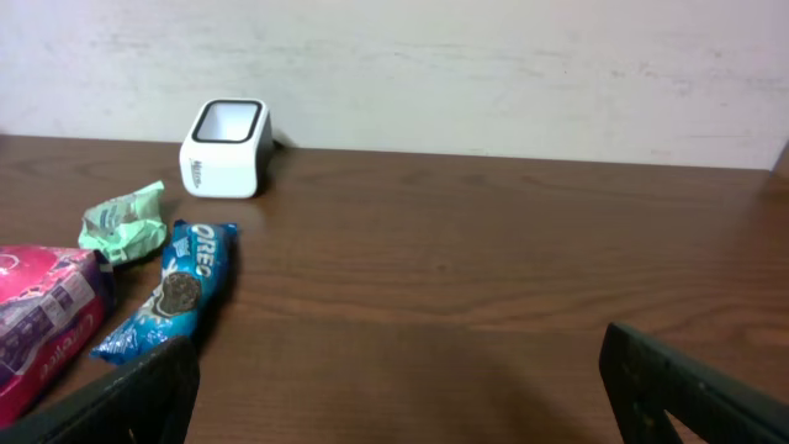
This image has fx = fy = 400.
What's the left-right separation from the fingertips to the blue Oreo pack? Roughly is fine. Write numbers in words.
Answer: one hundred fifty-four millimetres left
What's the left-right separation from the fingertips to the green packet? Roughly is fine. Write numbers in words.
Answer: two hundred thirty-nine millimetres left
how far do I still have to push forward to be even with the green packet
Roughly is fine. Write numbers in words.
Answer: two hundred forty-six millimetres
